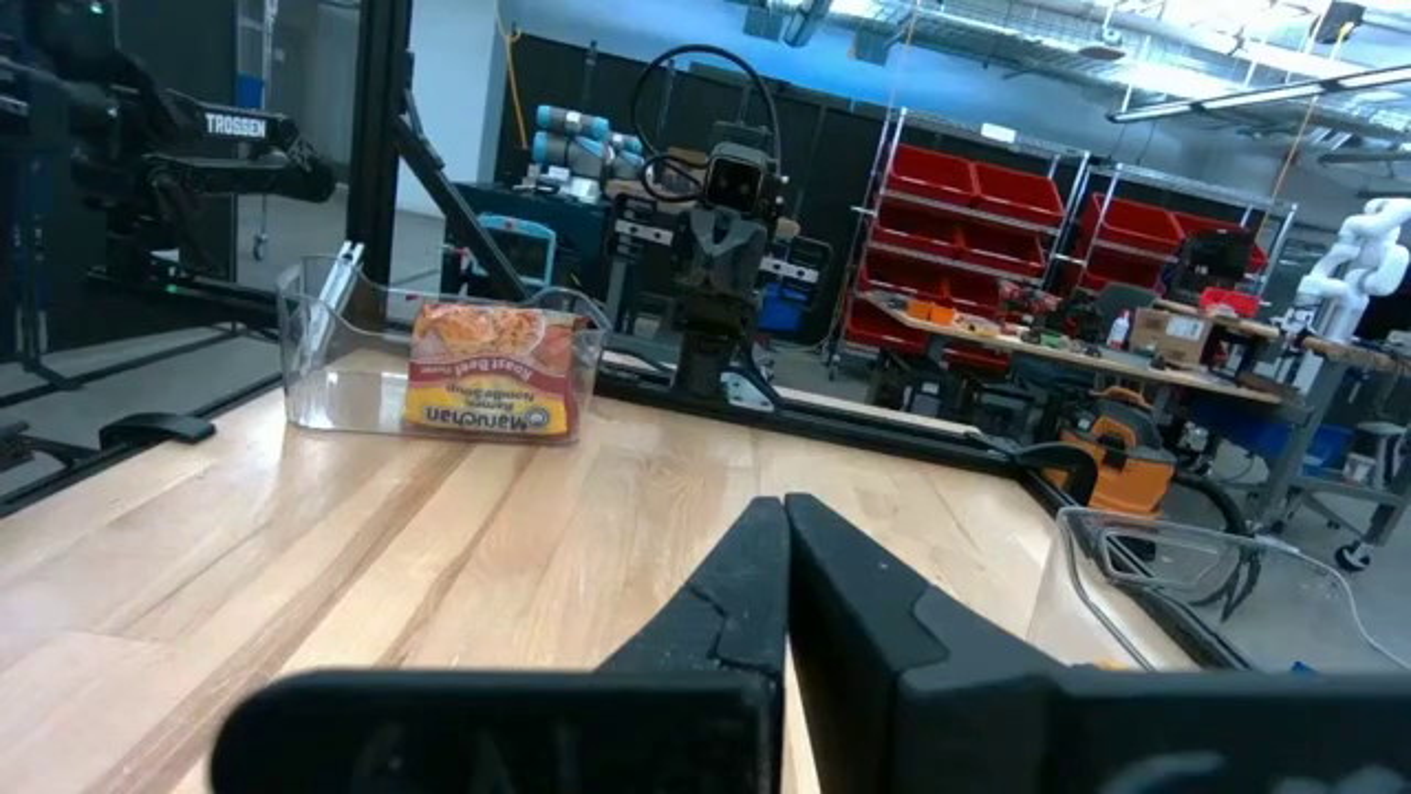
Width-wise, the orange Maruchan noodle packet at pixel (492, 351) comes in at 4.8in.
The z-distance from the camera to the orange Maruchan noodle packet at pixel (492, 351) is 21.5in.
